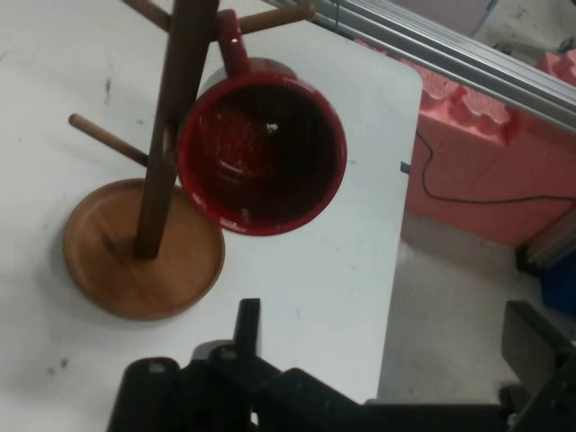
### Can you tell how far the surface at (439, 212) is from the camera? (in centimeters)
It's about 146.5 cm away.

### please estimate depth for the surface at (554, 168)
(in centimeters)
The surface at (554, 168) sits about 126.7 cm away.

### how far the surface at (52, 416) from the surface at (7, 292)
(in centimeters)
That's roughly 11.6 cm.

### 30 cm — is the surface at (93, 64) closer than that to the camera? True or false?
False.

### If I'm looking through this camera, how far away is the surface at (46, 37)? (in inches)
25.4 in, roughly.

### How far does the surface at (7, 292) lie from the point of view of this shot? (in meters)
Roughly 0.474 m from the viewpoint.

